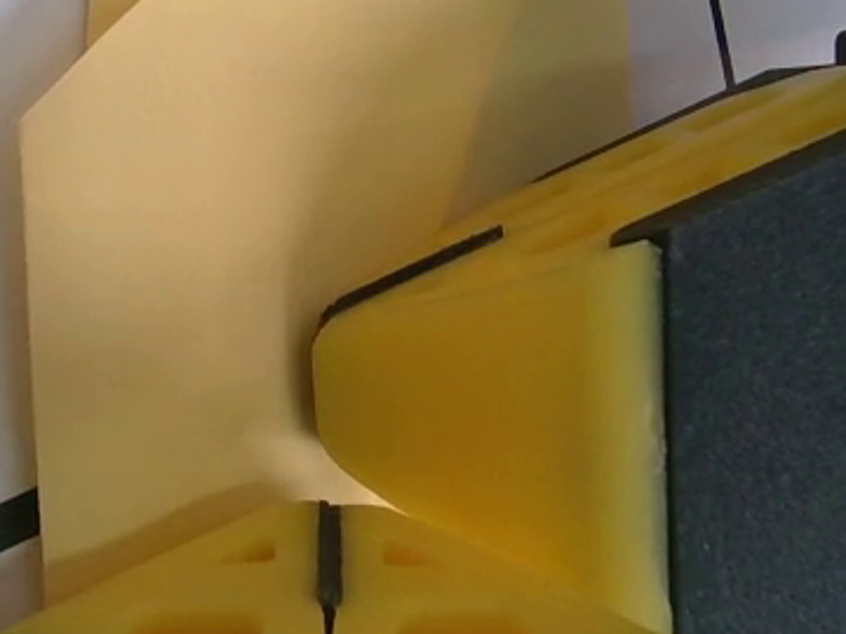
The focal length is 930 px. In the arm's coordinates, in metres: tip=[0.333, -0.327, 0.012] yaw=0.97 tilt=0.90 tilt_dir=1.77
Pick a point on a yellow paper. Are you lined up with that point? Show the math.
Yellow paper: at (264, 137)
Going straight down, the gripper lands at: (329, 552)
Offset right in the image ≈ -0.006 m
Offset up in the image ≈ 0.043 m
Image right, in the arm's axes = (cos(yaw), sin(yaw)) = (cos(0.97), sin(0.97)) = (0.565, 0.825)
Image up, in the arm's axes = (-sin(yaw), cos(yaw)) = (-0.825, 0.565)
Move = offset right · image right + offset up · image up = -0.006 · (0.565, 0.825) + 0.043 · (-0.825, 0.565) = (-0.039, 0.019) m
Target = tip + move = (0.333, -0.327) + (-0.039, 0.019) = (0.294, -0.308) m
Length of the move = √((-0.039)² + 0.019²) = 0.043 m
Lined up (within 0.02 m)? 0.043 ≥ 0.02, so no
